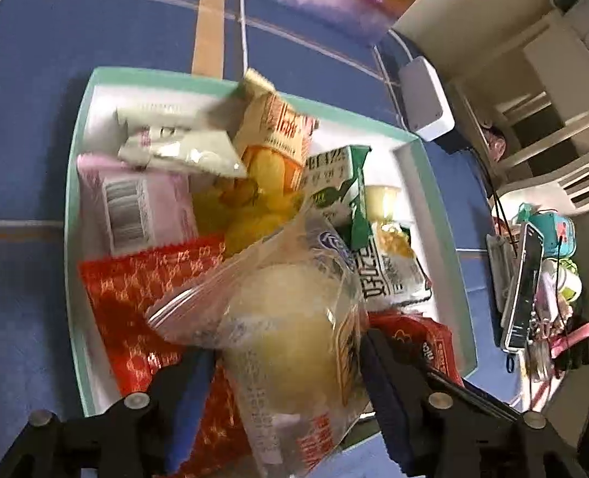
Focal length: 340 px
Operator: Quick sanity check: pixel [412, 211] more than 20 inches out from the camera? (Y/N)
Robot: N.
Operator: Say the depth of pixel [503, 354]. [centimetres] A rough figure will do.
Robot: Approx. 36 centimetres.
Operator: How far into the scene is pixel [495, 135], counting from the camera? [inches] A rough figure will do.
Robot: Approx. 25 inches.
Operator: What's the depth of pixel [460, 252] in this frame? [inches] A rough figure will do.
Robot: Approx. 14 inches.
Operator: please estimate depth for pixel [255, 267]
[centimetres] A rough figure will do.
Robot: Approx. 11 centimetres.
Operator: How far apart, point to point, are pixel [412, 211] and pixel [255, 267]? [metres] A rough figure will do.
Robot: Approx. 0.25 metres.
